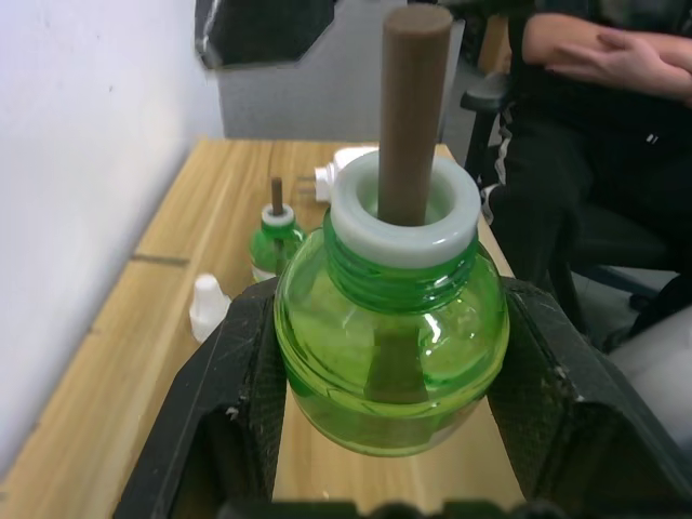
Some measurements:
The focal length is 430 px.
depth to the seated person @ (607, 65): 29 in.
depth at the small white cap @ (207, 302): 9 in.
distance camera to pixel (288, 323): 3 in.
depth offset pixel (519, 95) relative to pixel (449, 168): 32 in.
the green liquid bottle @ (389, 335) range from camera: 3 in.
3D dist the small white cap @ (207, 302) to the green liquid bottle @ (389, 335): 8 in.
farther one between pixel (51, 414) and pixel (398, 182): Pixel (51, 414).
